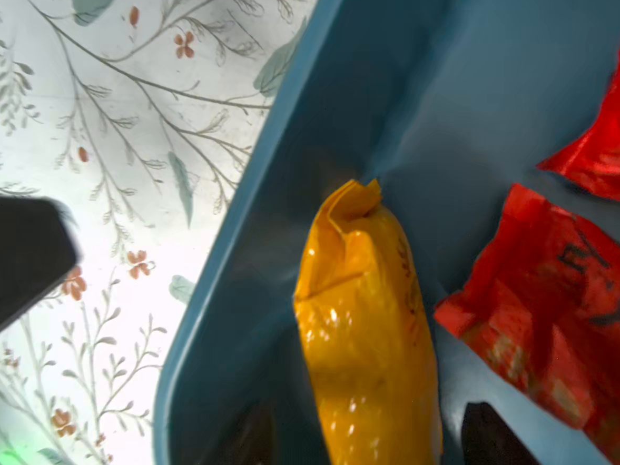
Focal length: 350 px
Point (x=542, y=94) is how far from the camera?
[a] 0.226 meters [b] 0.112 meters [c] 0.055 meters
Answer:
b
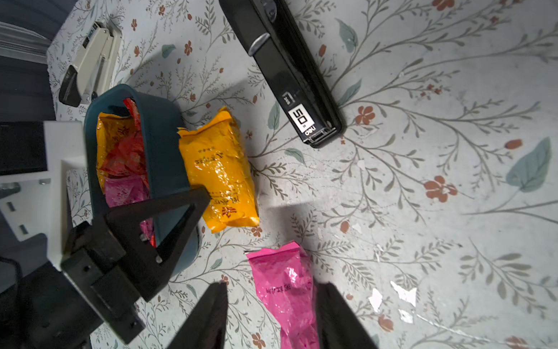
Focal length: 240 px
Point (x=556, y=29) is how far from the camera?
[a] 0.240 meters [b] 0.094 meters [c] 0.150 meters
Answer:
c
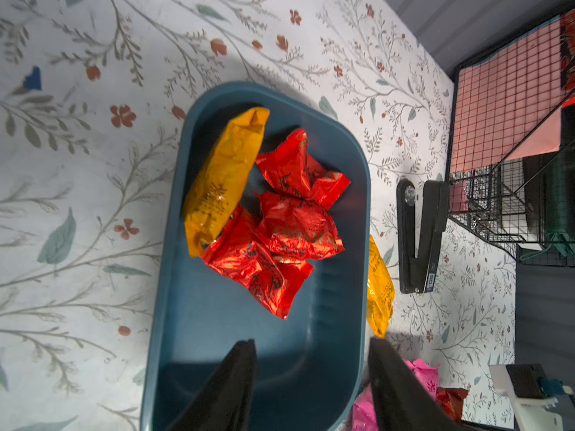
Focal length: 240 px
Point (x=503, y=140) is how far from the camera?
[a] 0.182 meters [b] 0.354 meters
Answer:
b
